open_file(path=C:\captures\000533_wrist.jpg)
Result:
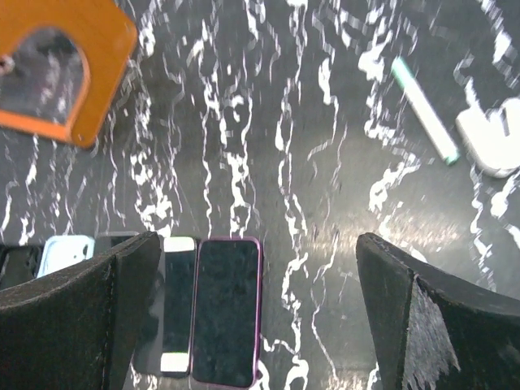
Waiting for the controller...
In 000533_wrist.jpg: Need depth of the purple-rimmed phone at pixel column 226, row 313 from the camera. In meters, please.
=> 0.359 m
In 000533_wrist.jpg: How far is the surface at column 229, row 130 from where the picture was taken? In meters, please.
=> 0.423 m
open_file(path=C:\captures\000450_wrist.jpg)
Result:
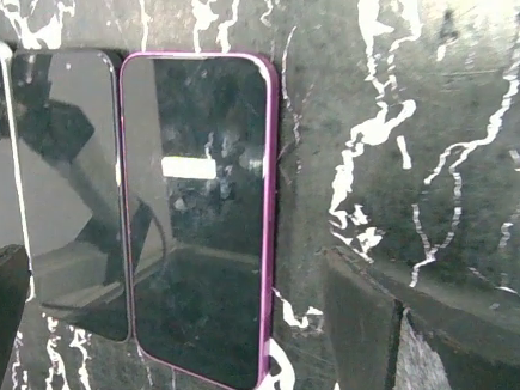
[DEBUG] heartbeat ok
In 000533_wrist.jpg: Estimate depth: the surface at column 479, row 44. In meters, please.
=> 0.349 m
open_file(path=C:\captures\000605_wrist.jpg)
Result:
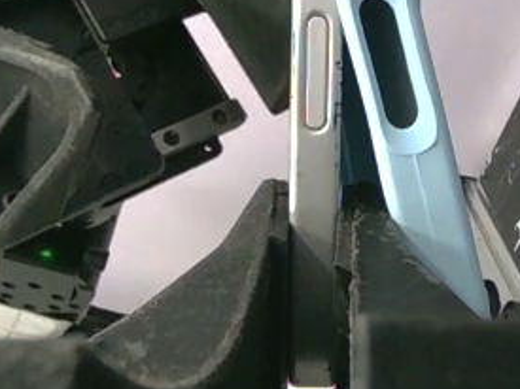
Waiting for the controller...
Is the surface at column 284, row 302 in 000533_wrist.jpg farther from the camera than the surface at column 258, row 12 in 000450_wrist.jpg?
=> yes
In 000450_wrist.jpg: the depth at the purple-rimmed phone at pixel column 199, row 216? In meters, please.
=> 0.221 m
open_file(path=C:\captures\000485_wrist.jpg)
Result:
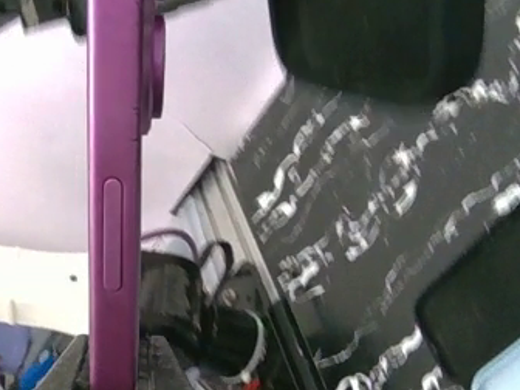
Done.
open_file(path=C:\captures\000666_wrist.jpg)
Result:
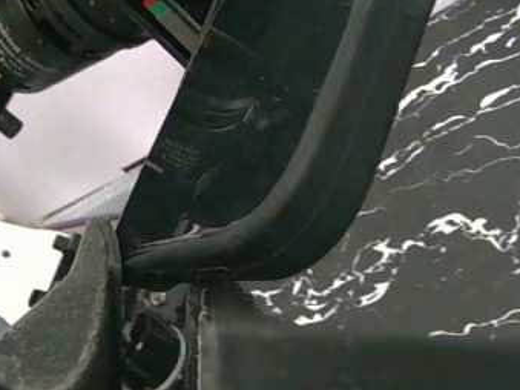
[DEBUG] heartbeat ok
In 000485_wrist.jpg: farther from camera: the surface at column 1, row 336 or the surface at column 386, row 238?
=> the surface at column 1, row 336
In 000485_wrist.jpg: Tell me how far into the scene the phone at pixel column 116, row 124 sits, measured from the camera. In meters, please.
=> 0.096 m
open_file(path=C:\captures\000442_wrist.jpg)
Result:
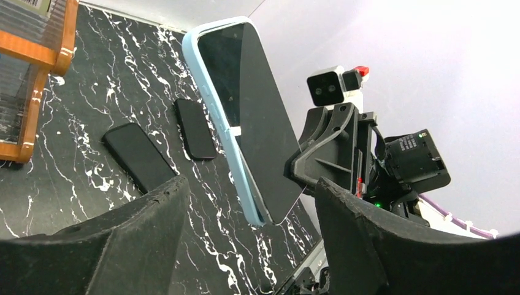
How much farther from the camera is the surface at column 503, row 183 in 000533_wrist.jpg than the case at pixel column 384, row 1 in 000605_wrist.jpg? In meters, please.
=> 0.195 m
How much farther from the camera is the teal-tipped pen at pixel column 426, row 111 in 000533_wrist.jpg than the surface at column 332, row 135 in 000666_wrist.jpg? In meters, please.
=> 0.234 m
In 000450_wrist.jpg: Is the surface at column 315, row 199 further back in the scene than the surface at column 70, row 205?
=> no
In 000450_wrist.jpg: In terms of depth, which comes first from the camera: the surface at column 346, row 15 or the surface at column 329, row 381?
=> the surface at column 346, row 15
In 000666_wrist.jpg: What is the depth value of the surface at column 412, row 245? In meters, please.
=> 0.514 m
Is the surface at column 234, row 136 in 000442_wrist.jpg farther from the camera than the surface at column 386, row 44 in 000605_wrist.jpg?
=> yes
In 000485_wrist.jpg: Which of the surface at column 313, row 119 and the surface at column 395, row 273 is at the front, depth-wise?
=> the surface at column 395, row 273
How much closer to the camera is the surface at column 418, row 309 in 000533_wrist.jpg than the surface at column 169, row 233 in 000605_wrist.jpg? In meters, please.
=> 0.758 m
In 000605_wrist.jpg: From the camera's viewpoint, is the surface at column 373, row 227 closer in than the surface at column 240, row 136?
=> yes
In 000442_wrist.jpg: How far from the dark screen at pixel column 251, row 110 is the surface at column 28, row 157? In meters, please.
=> 0.310 m
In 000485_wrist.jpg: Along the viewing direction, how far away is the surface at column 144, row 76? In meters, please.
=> 0.098 m
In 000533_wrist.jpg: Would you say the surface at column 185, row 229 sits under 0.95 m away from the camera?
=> yes
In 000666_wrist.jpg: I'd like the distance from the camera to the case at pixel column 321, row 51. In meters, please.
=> 0.117 m
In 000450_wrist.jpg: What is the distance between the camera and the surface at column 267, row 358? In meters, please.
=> 0.228 m
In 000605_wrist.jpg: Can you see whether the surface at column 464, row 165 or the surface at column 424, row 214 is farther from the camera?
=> the surface at column 464, row 165
